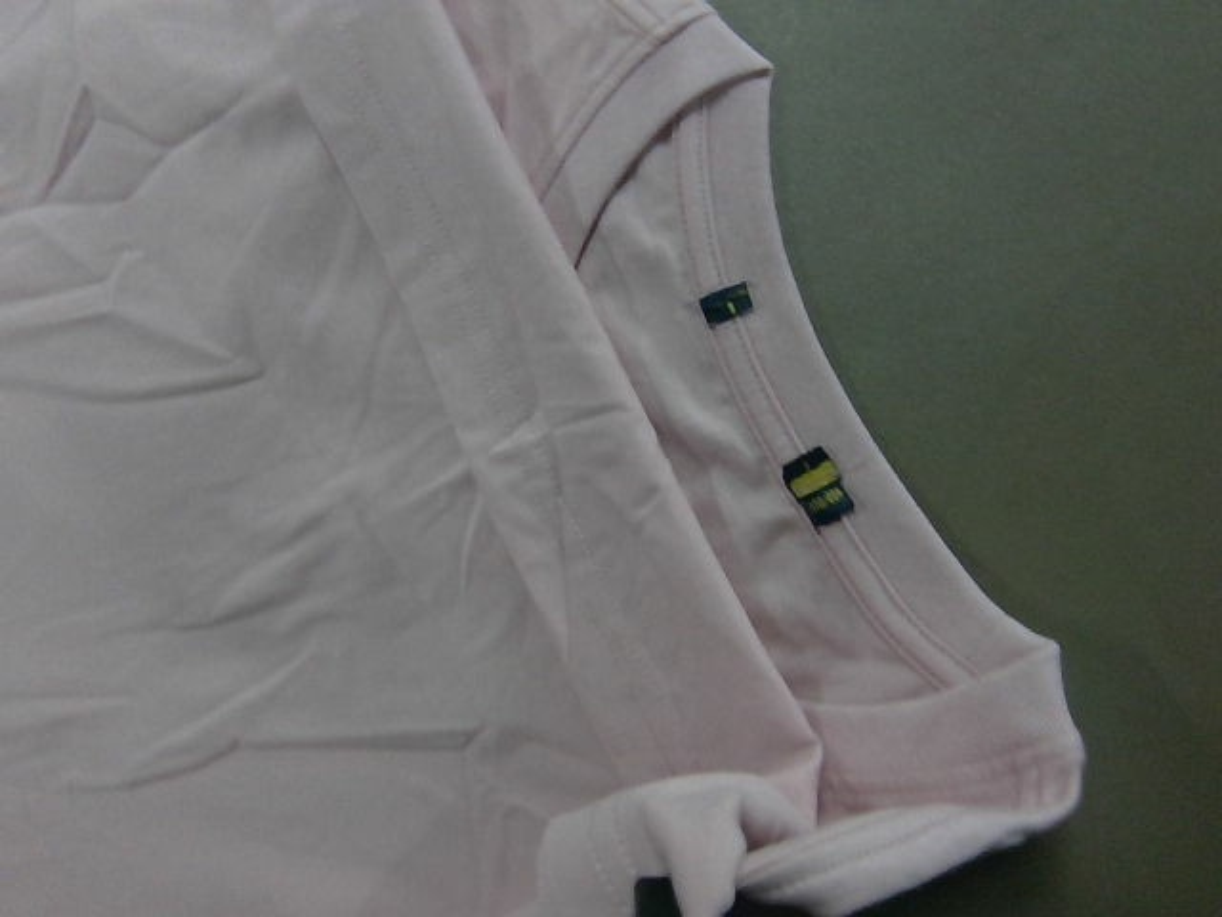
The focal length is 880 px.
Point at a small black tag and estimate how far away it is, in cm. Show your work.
Location: (812, 476)
Edges: (801, 457), (835, 519)
Apparent size = √((835 − 801)² + (519 − 457)²) = 71 px
True size ≈ 1.7 cm
Depth = focal length × true size ÷ apparent size = 880 × 1.7 ÷ 71 = 21.1 cm
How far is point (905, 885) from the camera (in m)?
0.176
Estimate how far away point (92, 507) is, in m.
0.257
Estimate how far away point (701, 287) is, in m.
0.221
